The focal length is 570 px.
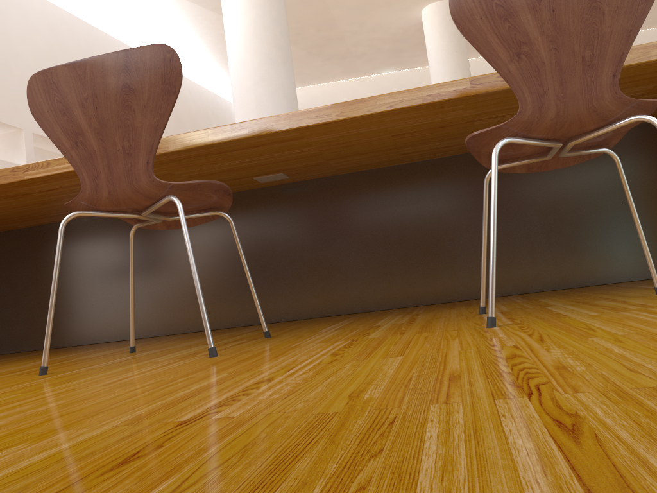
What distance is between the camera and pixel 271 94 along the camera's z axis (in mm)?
3594

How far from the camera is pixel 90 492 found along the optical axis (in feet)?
1.19

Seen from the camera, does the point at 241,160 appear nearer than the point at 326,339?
No

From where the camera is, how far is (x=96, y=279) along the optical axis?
250 centimetres

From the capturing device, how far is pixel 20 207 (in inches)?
84.0

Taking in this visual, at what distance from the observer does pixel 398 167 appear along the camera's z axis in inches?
87.9

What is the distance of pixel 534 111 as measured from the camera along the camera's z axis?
3.62 feet

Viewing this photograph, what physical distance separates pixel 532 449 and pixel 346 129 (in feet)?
4.56

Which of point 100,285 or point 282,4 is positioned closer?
point 100,285

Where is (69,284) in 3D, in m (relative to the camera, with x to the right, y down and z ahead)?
(-1.15, 0.17, 2.52)

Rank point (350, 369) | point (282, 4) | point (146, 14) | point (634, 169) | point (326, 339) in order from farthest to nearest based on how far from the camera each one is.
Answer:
1. point (146, 14)
2. point (282, 4)
3. point (634, 169)
4. point (326, 339)
5. point (350, 369)

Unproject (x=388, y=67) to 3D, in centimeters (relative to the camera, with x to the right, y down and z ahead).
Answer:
(81, -243, 771)

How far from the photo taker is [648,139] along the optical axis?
204 centimetres

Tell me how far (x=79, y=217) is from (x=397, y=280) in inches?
55.7

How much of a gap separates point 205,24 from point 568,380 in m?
6.22

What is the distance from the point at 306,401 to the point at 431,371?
0.17 metres

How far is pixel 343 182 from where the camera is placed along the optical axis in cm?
228

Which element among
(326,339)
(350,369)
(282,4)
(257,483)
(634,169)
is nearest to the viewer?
(257,483)

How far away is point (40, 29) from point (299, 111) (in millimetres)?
3630

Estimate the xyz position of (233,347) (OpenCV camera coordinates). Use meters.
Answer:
(-0.23, 0.24, 1.36)

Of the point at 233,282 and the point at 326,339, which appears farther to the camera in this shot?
the point at 233,282

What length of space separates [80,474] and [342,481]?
206mm

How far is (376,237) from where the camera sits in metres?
2.24
